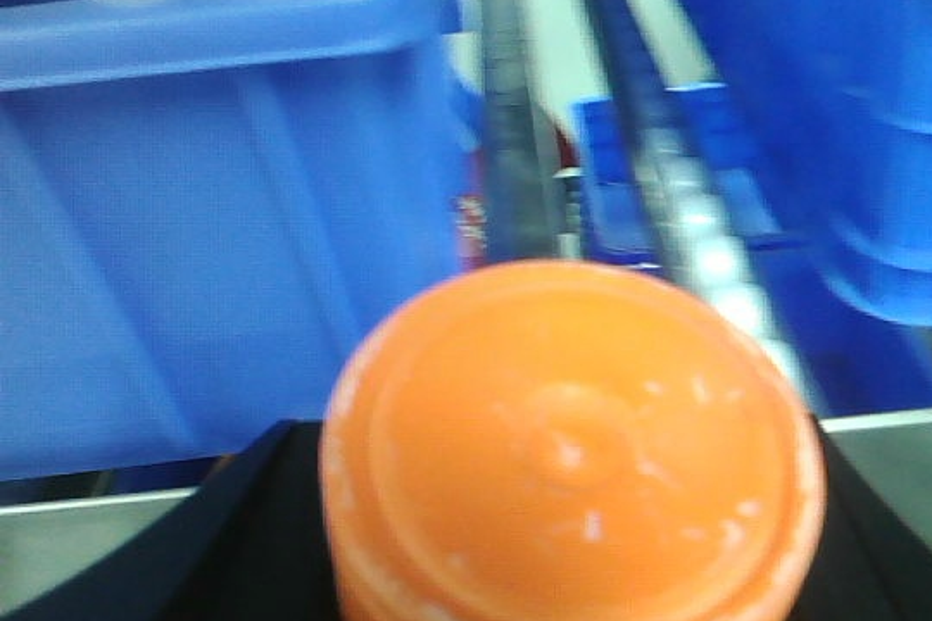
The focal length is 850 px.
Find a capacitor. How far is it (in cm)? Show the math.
Location: (570, 457)
Opposite edges: (320, 470), (822, 470)
Apparent size = 822 - 320 = 502 px
Real size: about 4.8 cm
Distance = focal length * real size / apparent size = 850 * 4.8 / 502 = 8.1 cm
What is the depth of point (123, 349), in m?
0.268
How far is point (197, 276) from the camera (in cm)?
25.2
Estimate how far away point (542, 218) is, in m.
0.386
